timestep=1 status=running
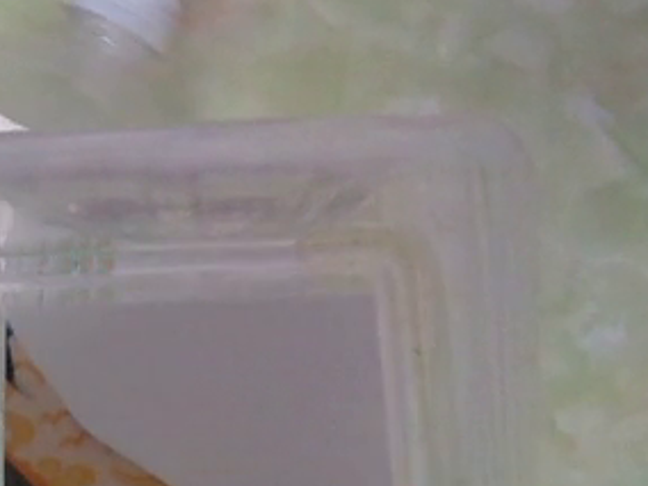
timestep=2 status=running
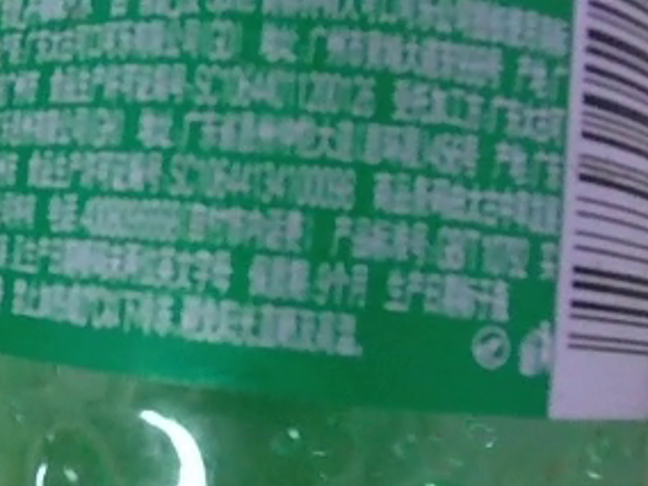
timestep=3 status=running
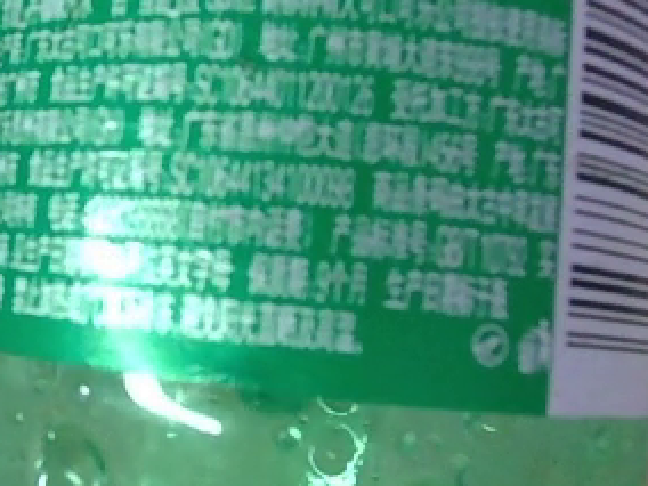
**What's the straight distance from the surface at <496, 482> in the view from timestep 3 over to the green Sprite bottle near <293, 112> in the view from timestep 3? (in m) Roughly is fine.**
Around 0.03 m, point to point.

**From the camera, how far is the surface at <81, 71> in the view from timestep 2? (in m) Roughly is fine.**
That's 0.06 m.

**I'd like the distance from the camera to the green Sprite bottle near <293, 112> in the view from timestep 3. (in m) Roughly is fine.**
Estimated at 0.05 m.

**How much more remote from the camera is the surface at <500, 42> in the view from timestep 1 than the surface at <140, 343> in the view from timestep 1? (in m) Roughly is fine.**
The surface at <500, 42> in the view from timestep 1 sits 0.19 m further back.

